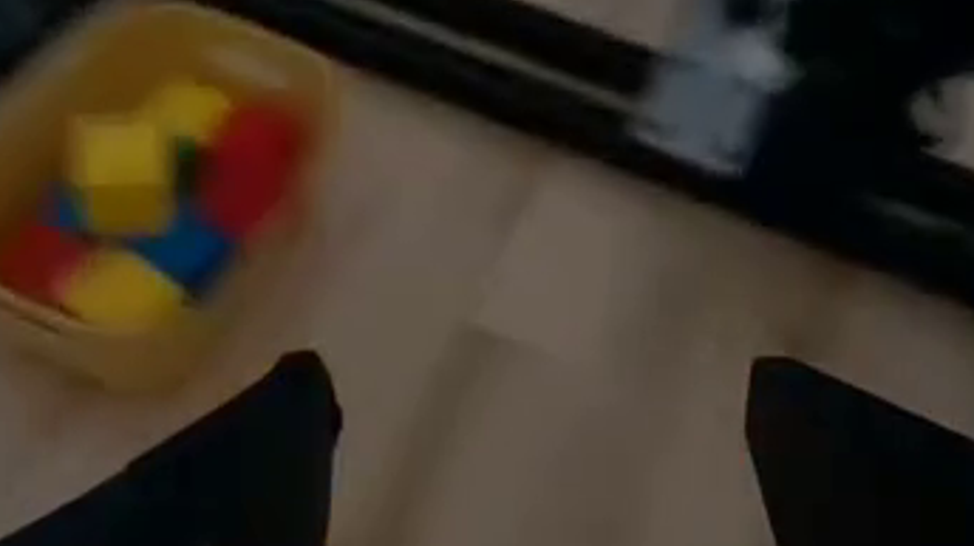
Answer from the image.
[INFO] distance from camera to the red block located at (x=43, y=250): 32.7 cm
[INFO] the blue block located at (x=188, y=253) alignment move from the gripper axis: 11.5 cm to the left, 6.0 cm down
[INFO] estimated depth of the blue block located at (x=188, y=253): 33.3 cm
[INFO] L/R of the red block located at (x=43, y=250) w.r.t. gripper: left
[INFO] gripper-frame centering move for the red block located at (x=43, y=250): 16.5 cm to the left, 5.8 cm down
